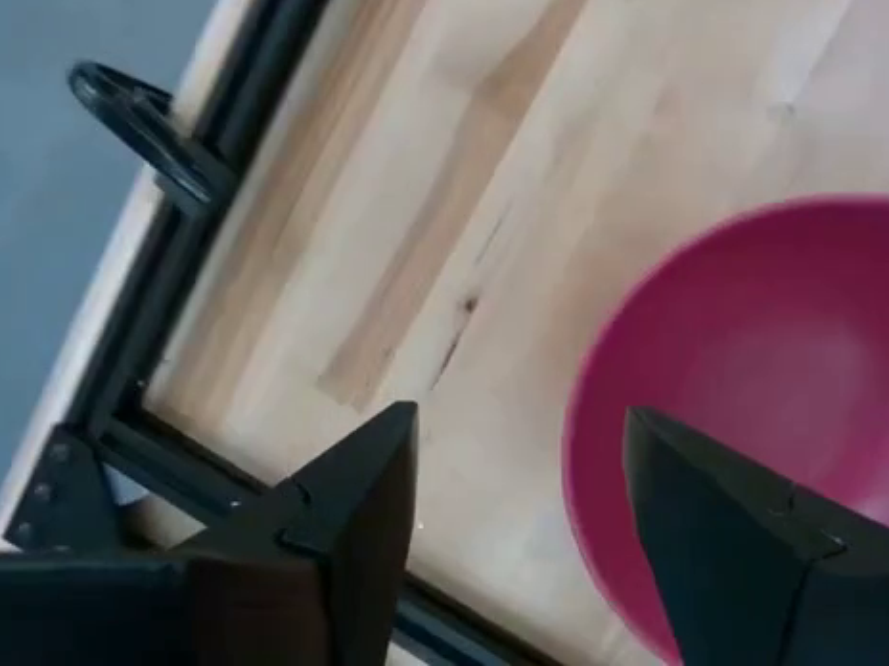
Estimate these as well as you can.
How far in front of the tool tip does the black frame rail sit along the gripper's axis, ignoring sideways offset? Report lengths in cm. Digits only.
Answer: 14.0
Are the gripper fingertips closer than 12 centimeters to the red bowl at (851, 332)?
Answer: No.
Checking alignment with the black frame rail: does the arm go left or right?
Answer: left
